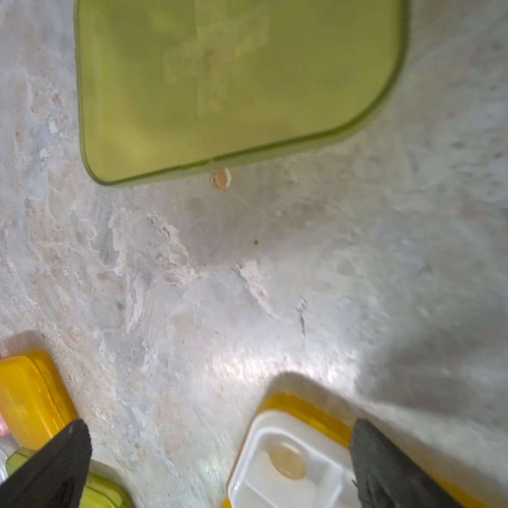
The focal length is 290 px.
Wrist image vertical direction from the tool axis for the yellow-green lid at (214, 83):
Up
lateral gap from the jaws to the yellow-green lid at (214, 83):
Left by 1 millimeter
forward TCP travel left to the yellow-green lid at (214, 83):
50 millimeters
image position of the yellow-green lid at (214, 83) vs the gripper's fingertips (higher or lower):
Higher
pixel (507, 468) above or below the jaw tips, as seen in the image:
Below
